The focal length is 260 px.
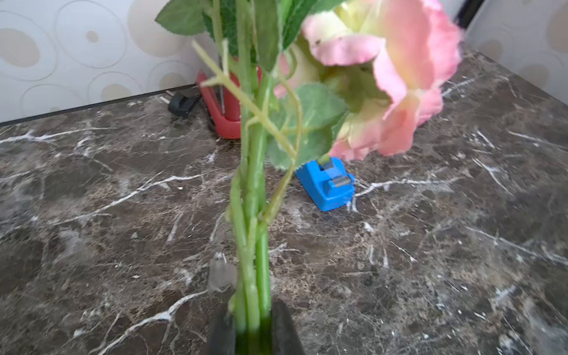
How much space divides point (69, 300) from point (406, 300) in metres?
0.375

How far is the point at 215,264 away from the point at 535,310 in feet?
1.193

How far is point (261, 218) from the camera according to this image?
90mm

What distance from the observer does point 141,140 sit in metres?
0.400

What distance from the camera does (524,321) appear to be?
1.057ft

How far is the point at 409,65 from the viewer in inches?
3.85

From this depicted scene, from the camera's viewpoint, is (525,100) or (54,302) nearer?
(54,302)

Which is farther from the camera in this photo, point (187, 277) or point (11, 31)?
point (11, 31)

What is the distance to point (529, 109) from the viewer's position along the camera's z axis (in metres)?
0.559

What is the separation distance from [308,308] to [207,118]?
323 mm

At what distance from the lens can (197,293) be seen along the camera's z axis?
285 millimetres

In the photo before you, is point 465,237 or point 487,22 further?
point 487,22

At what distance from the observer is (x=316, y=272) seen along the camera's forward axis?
0.319 metres

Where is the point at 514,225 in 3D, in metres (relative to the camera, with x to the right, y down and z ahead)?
(0.308, 0.059, 0.396)

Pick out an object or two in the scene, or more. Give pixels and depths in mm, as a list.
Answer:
- green stems (251, 244): 88 mm

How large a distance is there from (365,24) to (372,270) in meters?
0.288

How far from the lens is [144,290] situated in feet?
0.912

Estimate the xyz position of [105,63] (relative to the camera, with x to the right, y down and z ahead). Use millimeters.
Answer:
(-327, -195, 430)
